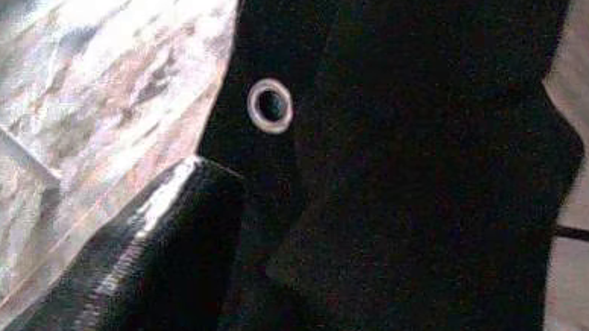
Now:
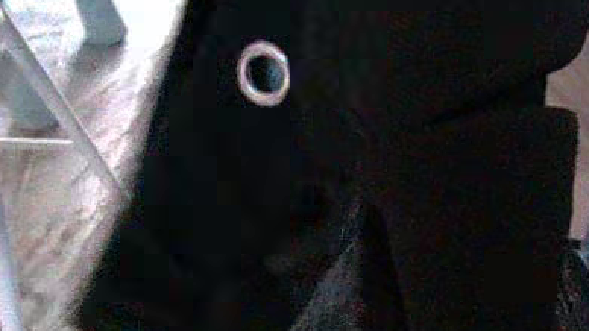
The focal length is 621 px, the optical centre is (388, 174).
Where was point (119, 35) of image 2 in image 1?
out of view
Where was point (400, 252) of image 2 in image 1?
on the gripper
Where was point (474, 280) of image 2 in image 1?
on the gripper
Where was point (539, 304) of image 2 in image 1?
on the gripper
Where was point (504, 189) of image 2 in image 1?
on the gripper
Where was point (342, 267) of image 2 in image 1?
on the gripper
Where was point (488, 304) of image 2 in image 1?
on the gripper
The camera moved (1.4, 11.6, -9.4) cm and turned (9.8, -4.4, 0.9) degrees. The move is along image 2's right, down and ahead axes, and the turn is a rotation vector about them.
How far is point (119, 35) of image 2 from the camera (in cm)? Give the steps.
Match in image 1: out of view, so can't triangulate
Estimated depth ~ 122.1 cm
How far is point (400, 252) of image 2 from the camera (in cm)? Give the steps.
Match in image 1: it moves with the camera, so can't triangulate
Estimated depth ~ 6.2 cm
